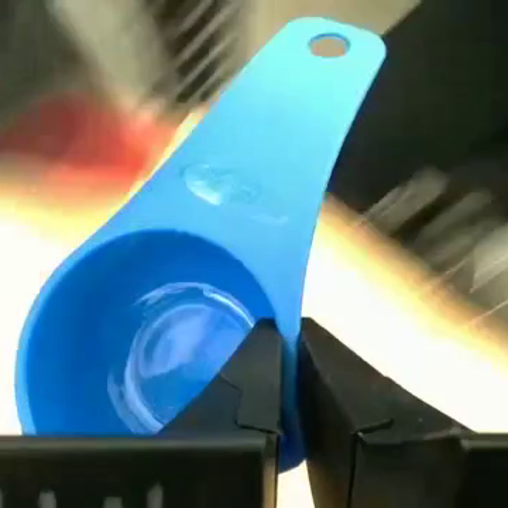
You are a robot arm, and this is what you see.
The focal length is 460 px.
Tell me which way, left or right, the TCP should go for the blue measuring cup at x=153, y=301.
Left.
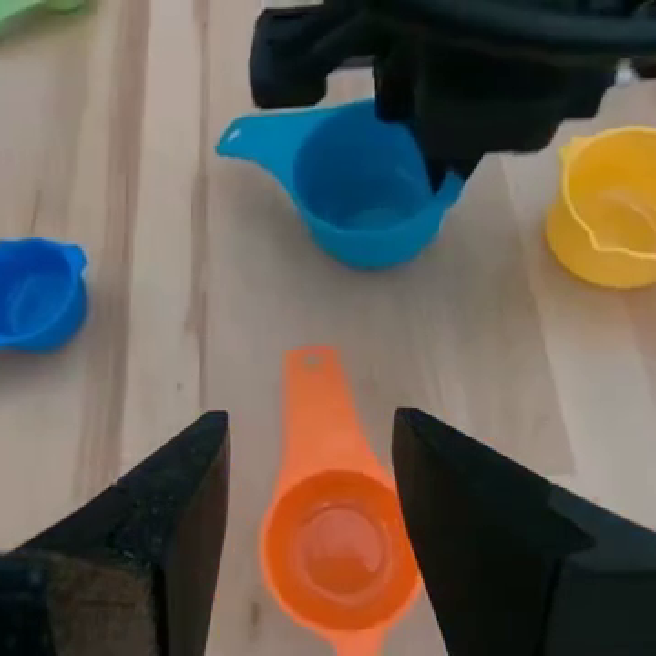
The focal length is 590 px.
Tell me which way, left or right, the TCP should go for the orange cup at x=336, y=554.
Right.
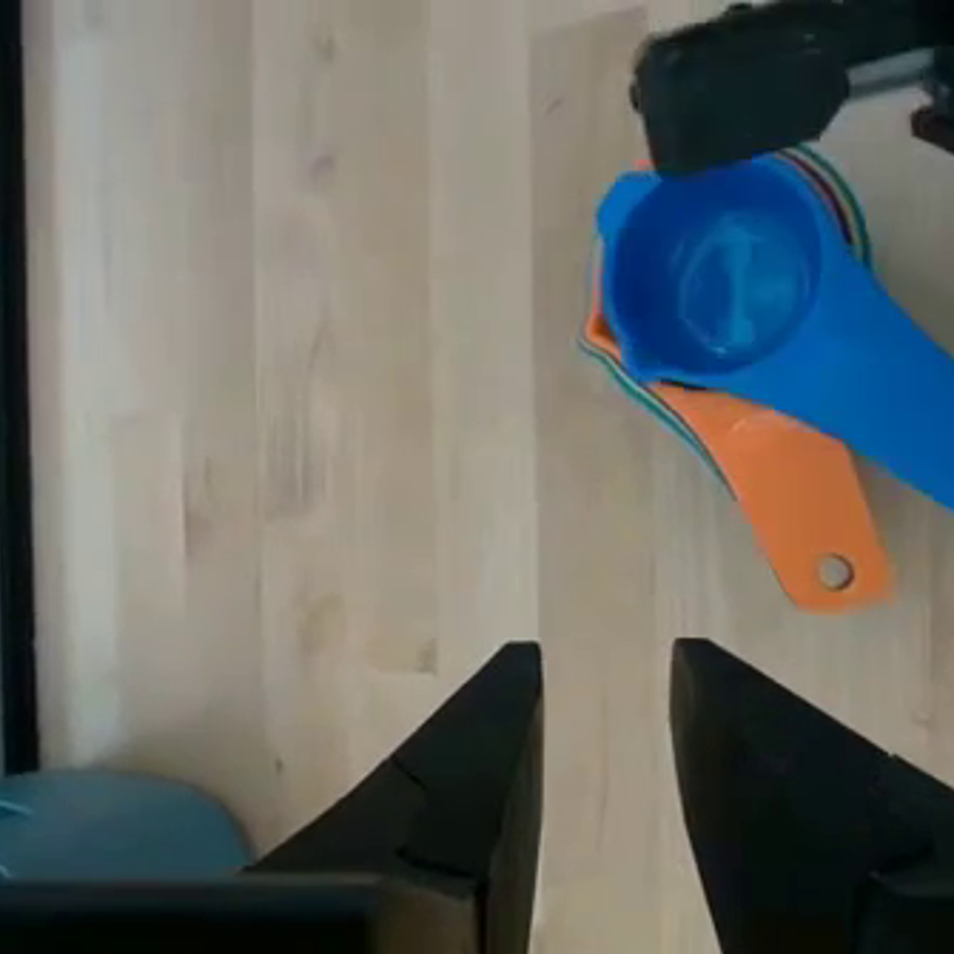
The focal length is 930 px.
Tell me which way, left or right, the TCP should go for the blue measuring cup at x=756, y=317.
Right.
